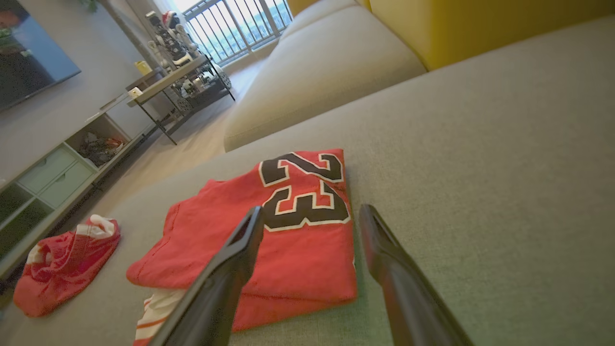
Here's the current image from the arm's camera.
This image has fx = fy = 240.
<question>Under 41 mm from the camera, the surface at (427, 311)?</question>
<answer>no</answer>
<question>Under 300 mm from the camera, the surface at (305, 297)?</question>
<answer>yes</answer>
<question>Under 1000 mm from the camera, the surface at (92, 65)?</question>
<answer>no</answer>
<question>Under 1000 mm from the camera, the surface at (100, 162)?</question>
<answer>no</answer>
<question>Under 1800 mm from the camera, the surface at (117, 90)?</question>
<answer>no</answer>
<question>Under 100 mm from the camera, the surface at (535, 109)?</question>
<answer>no</answer>
